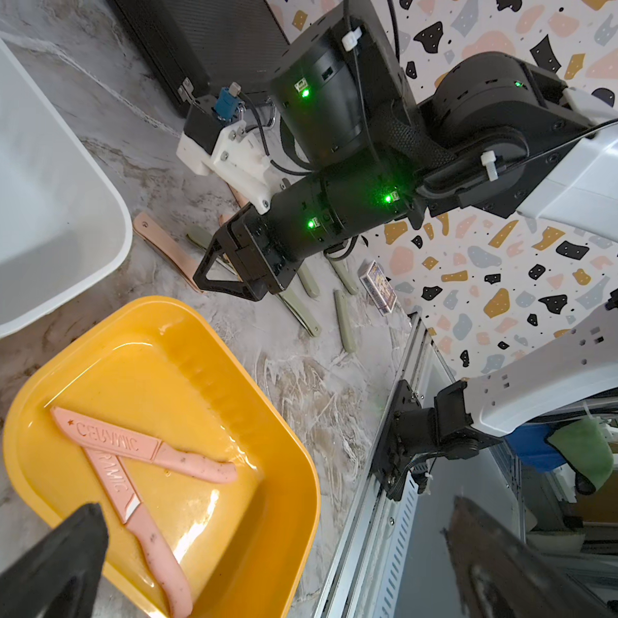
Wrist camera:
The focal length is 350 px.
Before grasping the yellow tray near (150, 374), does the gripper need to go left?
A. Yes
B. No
A
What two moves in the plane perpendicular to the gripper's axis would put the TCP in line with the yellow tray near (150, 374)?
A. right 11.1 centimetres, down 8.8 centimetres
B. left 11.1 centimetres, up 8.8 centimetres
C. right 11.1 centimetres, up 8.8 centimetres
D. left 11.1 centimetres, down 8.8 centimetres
D
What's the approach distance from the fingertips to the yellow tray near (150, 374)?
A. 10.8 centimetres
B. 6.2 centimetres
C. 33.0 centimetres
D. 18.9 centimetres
D
